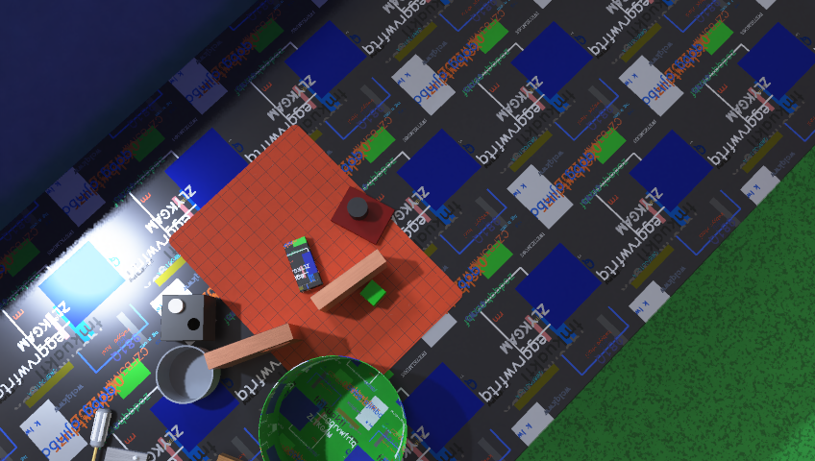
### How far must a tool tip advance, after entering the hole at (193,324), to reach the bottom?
roughly 3.6 centimeters

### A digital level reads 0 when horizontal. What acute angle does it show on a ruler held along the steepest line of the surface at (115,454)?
roughly 1 degree

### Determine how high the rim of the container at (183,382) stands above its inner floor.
roughly 5.0 centimeters

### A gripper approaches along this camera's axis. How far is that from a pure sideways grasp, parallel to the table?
roughly 81 degrees

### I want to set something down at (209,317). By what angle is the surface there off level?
roughly 90 degrees

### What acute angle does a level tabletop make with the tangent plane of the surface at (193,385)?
roughly 0 degrees

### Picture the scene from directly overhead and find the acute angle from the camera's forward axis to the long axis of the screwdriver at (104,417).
roughly 9 degrees

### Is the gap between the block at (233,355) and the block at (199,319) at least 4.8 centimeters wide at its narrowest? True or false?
false

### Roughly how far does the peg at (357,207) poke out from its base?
roughly 3.1 centimeters

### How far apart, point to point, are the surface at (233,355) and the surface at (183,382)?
roughly 15.5 centimeters

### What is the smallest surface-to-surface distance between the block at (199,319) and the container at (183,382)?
roughly 0.7 centimeters

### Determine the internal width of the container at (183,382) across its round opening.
roughly 8.3 centimeters

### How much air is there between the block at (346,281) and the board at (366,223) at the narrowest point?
roughly 1.7 centimeters

